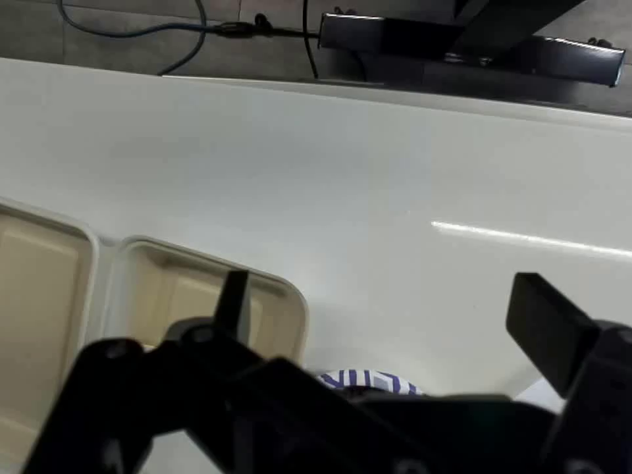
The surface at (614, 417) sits 3 in from the camera.
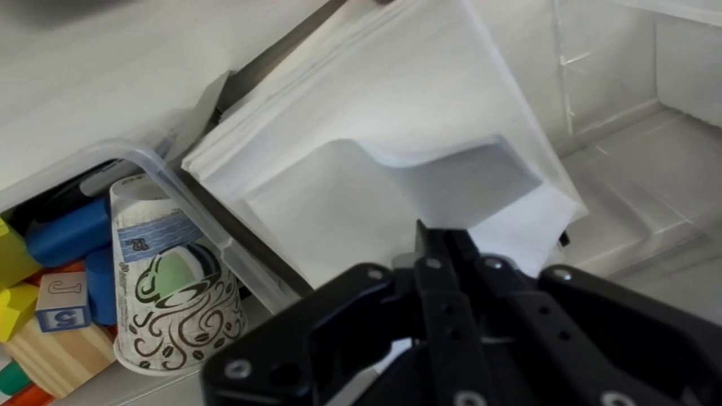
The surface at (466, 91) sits 6 in from the camera.
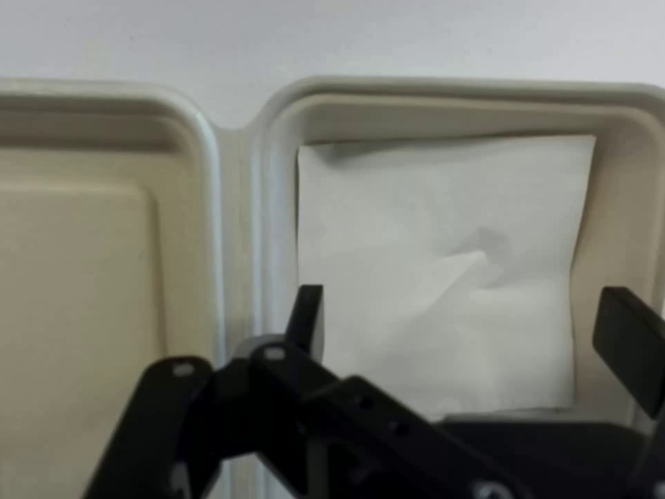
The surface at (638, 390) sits 5 in from the camera.
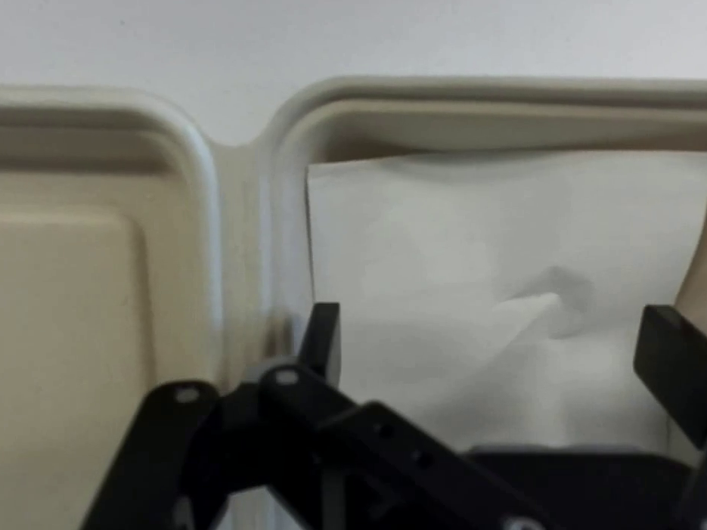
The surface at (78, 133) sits 6 in from the camera.
